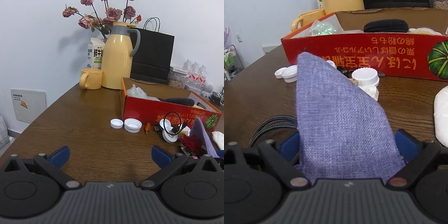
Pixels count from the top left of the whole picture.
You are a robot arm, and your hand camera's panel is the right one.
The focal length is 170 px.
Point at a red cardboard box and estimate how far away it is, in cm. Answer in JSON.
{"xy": [371, 56], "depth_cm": 24.5}
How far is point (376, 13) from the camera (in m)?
0.412
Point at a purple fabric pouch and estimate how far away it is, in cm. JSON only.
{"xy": [335, 110], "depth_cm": 12.8}
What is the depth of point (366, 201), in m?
0.046
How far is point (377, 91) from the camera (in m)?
0.224
